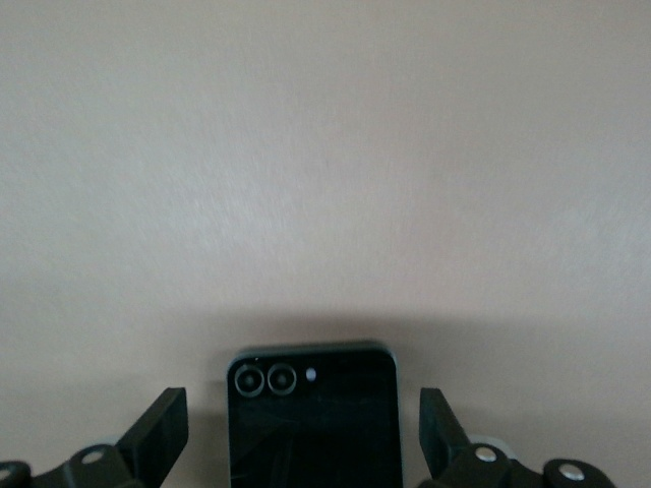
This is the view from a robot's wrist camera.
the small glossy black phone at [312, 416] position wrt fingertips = Right by 4mm, down by 5mm and back by 6mm
